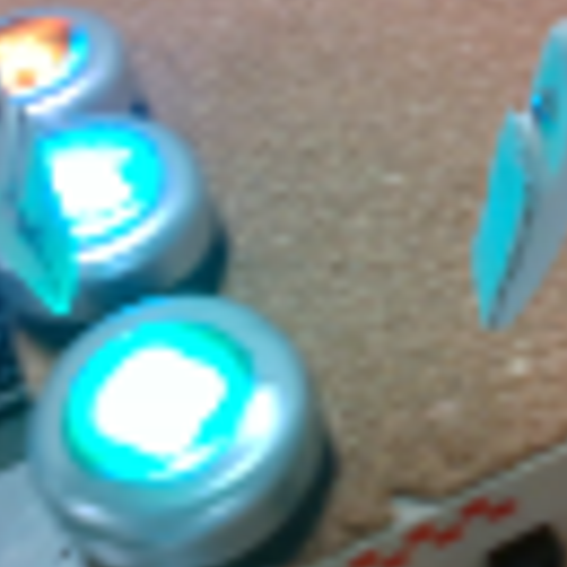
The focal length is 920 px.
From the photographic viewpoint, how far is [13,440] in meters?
1.732

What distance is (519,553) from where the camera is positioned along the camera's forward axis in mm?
264

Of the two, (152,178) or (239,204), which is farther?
(239,204)

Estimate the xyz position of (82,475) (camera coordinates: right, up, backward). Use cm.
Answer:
(-4.5, -4.3, -20.7)

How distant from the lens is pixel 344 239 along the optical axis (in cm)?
28.9

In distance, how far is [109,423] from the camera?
0.210 metres

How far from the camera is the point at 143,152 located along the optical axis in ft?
0.880

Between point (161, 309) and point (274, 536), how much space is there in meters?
0.062

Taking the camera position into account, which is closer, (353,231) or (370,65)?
(353,231)

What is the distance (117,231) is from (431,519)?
0.368 feet

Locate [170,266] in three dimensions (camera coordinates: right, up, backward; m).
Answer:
(-0.032, 0.005, -0.258)

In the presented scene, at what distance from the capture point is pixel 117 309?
0.844ft

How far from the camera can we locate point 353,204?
298 millimetres

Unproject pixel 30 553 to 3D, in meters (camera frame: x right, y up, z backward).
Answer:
(-0.197, -0.212, -0.732)

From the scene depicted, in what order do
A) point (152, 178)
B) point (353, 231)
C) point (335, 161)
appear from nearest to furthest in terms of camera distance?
point (152, 178) → point (353, 231) → point (335, 161)

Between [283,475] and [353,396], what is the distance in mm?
48

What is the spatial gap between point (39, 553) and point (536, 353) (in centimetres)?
57.9

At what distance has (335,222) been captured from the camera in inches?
11.59

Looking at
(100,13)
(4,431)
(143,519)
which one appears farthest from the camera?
(4,431)

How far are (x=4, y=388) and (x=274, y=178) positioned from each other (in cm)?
155.5

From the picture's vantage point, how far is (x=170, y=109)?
13.71 inches

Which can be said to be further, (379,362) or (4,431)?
(4,431)
